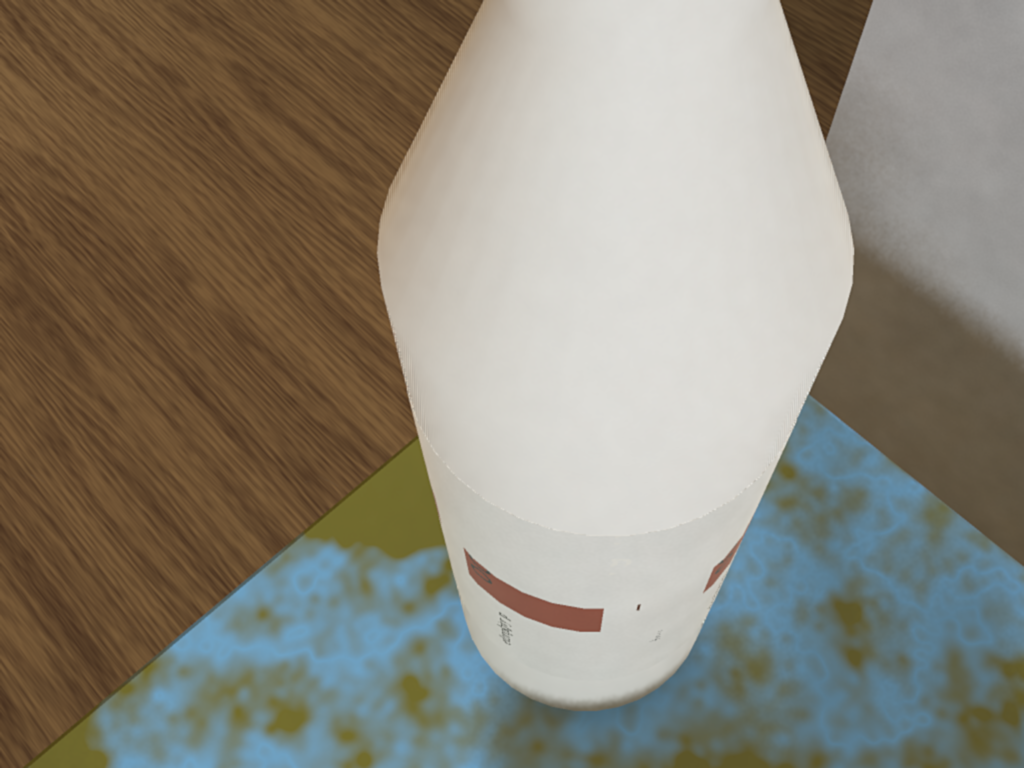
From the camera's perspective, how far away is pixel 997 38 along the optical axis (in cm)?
40.0

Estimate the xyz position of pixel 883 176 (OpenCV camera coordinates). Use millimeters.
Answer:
(171, -95, 493)

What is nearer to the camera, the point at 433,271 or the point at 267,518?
the point at 433,271

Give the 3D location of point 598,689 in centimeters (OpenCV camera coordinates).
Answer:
(2.4, 8.3, 29.3)

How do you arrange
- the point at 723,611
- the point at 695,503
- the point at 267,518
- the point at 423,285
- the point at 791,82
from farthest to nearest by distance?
the point at 267,518 → the point at 723,611 → the point at 695,503 → the point at 423,285 → the point at 791,82

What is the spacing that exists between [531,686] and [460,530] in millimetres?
101

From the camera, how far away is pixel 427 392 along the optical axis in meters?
0.171

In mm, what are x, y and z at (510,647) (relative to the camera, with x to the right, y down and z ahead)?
(0, 68, 278)

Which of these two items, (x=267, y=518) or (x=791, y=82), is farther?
(x=267, y=518)

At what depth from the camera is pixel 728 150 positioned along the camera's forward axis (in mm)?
128

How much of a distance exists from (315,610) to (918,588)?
0.188m

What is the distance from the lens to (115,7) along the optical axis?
160.4 cm

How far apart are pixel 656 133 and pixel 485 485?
0.258 ft

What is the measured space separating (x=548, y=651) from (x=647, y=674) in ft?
0.138

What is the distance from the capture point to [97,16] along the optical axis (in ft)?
5.237

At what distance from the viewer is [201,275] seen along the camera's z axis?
1370 millimetres

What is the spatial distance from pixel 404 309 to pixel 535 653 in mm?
135

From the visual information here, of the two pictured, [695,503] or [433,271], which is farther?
[695,503]

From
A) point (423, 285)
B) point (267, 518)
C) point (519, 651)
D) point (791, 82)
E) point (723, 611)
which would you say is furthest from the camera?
point (267, 518)

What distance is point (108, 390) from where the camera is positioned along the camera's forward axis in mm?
1295

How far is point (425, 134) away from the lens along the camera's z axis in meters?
0.153

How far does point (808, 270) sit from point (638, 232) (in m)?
0.031

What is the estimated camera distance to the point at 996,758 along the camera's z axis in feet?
1.012
